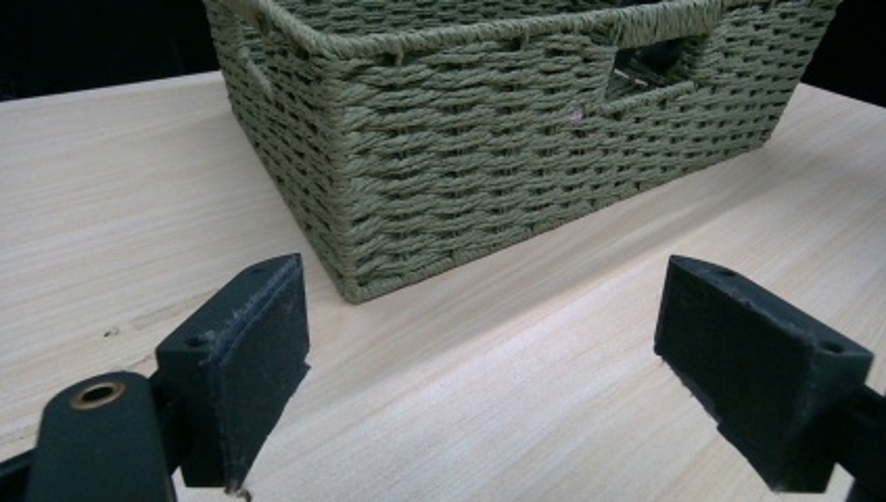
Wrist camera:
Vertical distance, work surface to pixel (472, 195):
0.044 metres
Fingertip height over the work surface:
0.094 metres
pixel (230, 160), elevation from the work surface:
0.000 metres
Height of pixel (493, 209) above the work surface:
0.031 metres
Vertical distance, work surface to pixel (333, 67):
0.115 metres
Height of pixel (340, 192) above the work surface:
0.064 metres
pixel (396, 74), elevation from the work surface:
0.109 metres
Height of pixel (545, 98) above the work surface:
0.086 metres
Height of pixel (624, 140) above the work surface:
0.049 metres
